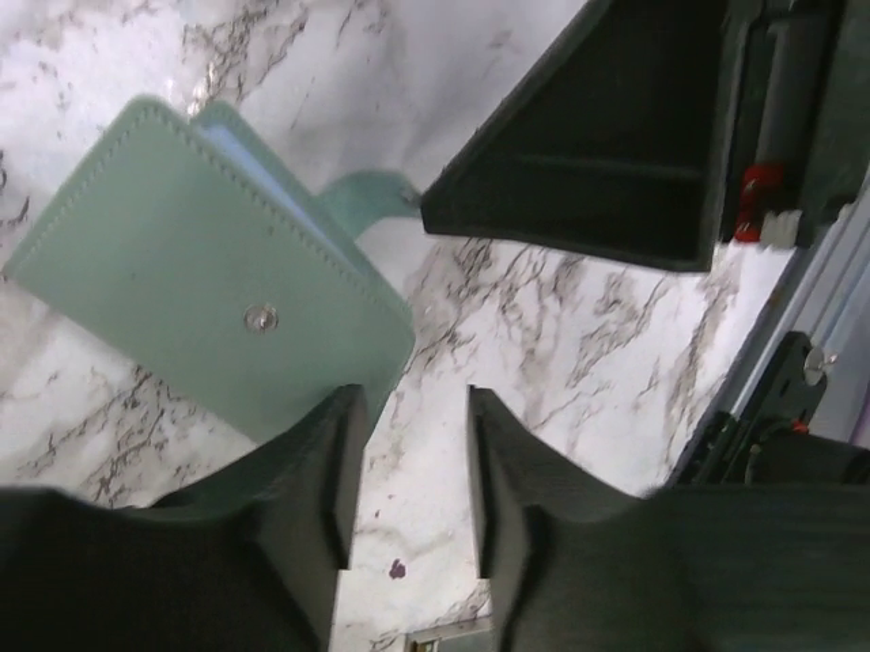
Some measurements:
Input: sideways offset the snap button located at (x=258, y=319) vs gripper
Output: Left 4.0 centimeters.
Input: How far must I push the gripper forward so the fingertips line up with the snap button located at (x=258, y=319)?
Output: ~1.1 centimeters.
